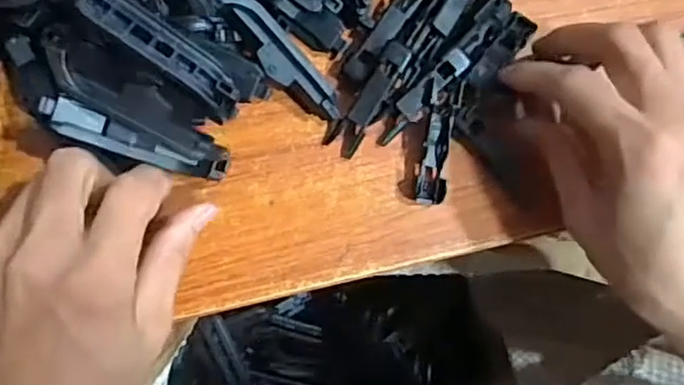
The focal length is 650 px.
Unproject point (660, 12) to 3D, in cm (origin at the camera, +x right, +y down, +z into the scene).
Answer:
(16.2, -9.1, 32.6)

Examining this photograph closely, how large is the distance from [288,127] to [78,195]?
0.324 ft

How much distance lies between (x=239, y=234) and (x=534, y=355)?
23.2 centimetres

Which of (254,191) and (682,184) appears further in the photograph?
(254,191)

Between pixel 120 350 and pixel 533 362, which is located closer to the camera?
pixel 120 350

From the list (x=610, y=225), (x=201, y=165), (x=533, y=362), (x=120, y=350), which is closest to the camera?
(x=120, y=350)

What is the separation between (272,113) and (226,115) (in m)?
0.036

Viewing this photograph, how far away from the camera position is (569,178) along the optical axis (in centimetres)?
27.0

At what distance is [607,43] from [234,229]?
0.565ft

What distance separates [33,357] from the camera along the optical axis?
0.690 ft

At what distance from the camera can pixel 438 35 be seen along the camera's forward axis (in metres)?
0.293

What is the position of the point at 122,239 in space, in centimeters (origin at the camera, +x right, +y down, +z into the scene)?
(-7.4, 1.6, 22.1)

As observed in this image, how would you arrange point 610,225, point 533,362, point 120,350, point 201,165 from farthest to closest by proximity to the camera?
point 533,362 > point 201,165 > point 610,225 > point 120,350

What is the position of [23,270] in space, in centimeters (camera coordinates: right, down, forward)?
(-10.1, 2.5, 21.0)

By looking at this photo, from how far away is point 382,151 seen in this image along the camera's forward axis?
0.983 feet

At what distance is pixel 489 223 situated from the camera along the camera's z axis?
0.299 m

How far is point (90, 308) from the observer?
0.213 meters

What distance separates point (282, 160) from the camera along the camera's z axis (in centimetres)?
29.4

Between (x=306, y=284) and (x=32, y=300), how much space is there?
0.114m

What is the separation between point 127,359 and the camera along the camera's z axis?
0.226m

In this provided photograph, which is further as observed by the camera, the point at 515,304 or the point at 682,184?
the point at 515,304

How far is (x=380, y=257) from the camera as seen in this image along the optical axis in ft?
0.958

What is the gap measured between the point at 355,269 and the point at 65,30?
6.13 inches
